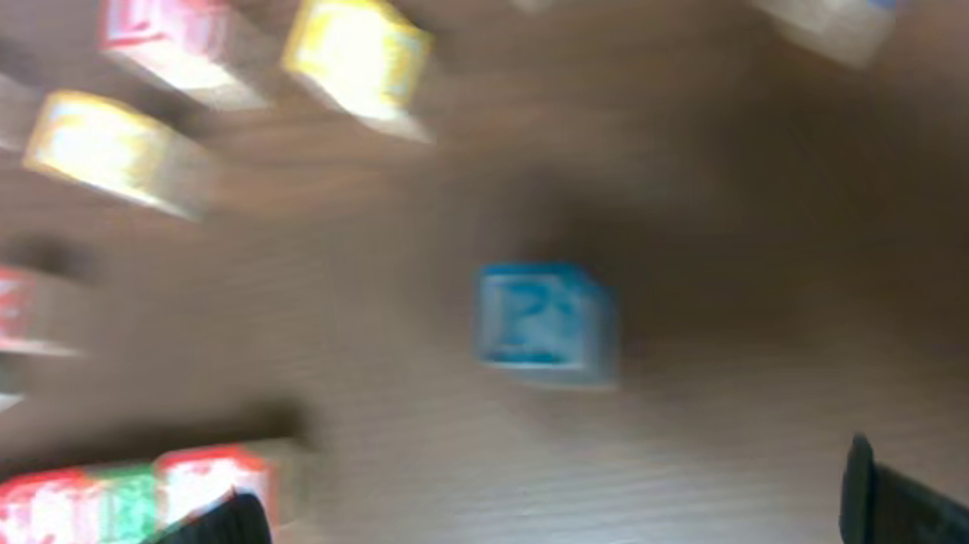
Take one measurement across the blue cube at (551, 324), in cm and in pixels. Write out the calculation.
Real size ~ 5.0 cm
Endpoints: (473, 324), (615, 324)
Apparent size = 615 - 473 = 142 px
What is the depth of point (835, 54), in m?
0.20
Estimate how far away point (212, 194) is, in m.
0.23
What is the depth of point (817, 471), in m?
0.18
